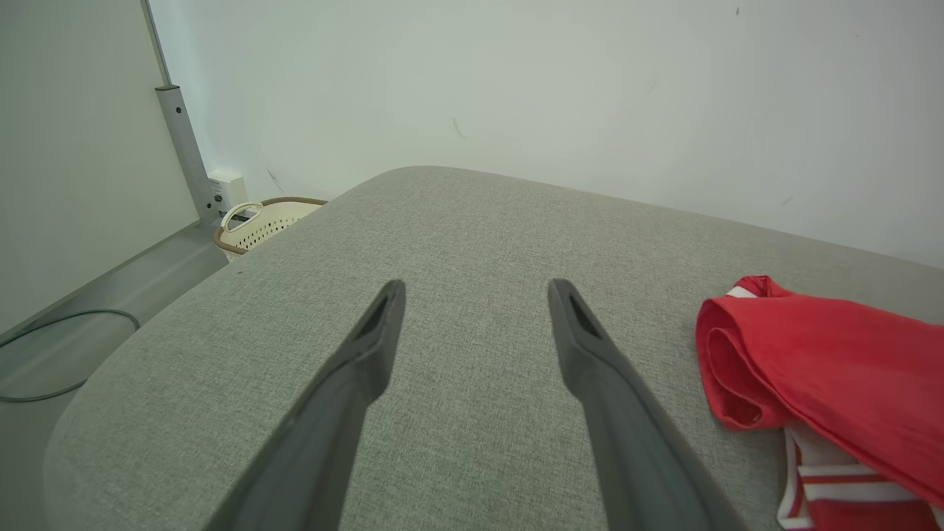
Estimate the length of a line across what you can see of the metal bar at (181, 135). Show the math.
Actual size ≈ 29.4 cm
Endpoints: (166, 86), (209, 222)
Size in pixels = √((209 - 166)² + (222 - 86)²) = 143 px
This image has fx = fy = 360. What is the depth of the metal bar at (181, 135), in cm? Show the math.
Distance from the camera = focal length × actual size / size in pixels = 360 × 29.4 / 143 = 74.0 cm
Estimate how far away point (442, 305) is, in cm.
25.0
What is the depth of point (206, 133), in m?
0.80
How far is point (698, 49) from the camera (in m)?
0.49
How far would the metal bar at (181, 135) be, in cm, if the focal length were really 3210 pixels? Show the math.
Distance from the camera = focal length × actual size / size in pixels = 3210 × 29.4 / 143 = 660.0 cm
